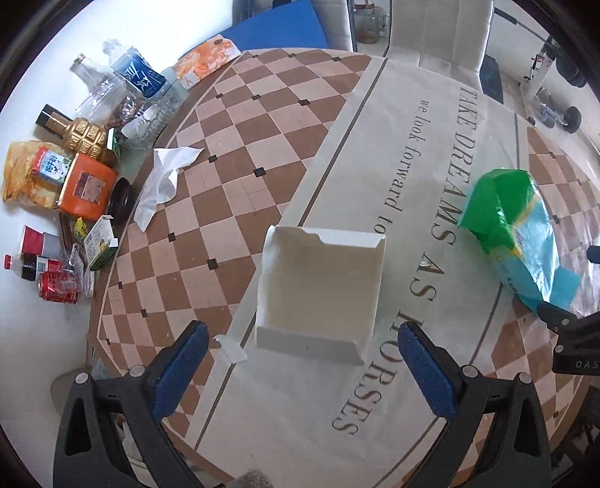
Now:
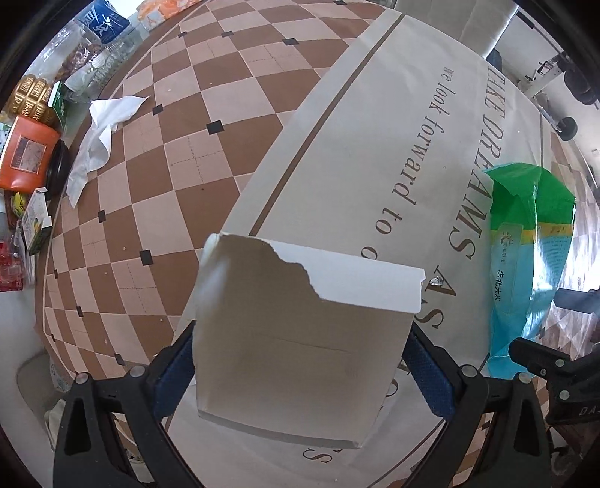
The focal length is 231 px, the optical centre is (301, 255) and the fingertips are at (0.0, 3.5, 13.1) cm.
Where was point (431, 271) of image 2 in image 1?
[419, 256]
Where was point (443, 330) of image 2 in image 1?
[438, 302]
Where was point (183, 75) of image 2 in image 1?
[228, 132]
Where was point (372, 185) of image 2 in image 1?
[369, 203]
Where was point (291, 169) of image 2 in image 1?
[314, 197]
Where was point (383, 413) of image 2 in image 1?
[398, 379]
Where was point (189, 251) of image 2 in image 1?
[247, 257]
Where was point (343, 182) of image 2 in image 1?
[349, 202]
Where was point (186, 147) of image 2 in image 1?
[240, 186]
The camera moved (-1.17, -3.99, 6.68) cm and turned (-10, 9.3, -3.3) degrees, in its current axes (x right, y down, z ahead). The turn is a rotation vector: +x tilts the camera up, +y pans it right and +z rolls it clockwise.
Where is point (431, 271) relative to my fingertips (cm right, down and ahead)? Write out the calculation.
In image 1: (419, 256)
Lens distortion: large, but it has little effect on this depth
Corrected for the turn = (419, 256) rotated by (10, -9.3, 3.3) degrees = (377, 222)
Parallax in x = 377 - 431 = -54 px
Pixels from centre = 377 - 301 = 76 px
Depth = (focal length · move right - pixels from centre · move ahead) / parallax = (231 · (-1.17) - 76 · 6.68) / (-54) = (-270.27 - 507.68) / (-54) = -777.95 / (-54) = 14.4 cm
Right of the camera ≈ 9.1 cm
Down from the camera ≈ 1.1 cm
Offset = (right, down, depth) - fingertips = (9.1, 1.1, 14.4) - (0.0, 3.5, 13.1) = (9.1, -2.4, 1.3) cm
Between the fingers? no
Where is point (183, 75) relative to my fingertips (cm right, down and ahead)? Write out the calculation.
In image 1: (228, 132)
Lens distortion: too large to triangulate
Depth ≈ 15.7 cm
Right of the camera ≈ -12.0 cm
Down from the camera ≈ -18.3 cm
Offset = (right, down, depth) - fingertips = (-12.0, -18.3, 15.7) - (0.0, 3.5, 13.1) = (-12.0, -21.8, 2.6) cm
Between the fingers? no
